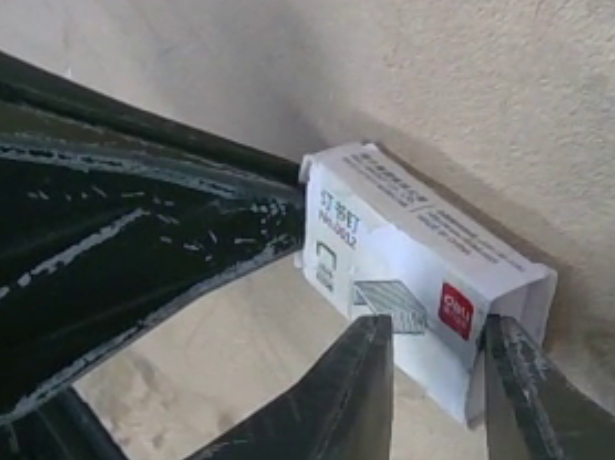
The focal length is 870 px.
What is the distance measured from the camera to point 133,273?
17.4 cm

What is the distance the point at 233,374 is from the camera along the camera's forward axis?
10.51 inches

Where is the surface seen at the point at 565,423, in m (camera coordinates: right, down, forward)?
(0.028, 0.021, 0.091)

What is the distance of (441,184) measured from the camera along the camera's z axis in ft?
0.569

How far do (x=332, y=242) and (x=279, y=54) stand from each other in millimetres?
54

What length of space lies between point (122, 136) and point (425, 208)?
0.189 ft

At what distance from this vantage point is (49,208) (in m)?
0.162

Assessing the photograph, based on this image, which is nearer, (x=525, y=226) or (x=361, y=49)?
(x=525, y=226)

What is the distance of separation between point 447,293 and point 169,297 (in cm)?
5.8

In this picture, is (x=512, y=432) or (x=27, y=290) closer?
(x=512, y=432)

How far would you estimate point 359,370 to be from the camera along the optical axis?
114 mm

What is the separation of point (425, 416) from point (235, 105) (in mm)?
93

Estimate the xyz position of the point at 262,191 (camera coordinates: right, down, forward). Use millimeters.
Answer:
(-8, -8, 175)

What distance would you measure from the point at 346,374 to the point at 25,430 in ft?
1.037

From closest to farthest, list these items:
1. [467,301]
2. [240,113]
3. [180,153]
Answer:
[467,301] → [180,153] → [240,113]

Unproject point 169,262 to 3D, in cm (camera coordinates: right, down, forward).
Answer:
(-2.6, 0.6, 17.6)

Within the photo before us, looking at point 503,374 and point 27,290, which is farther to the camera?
point 27,290

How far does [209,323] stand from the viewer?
0.894 ft

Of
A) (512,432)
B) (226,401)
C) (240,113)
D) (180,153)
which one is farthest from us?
(226,401)

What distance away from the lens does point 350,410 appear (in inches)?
3.98

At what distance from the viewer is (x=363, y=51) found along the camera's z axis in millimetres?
183

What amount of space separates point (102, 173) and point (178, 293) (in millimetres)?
31

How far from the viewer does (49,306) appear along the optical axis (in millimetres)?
170
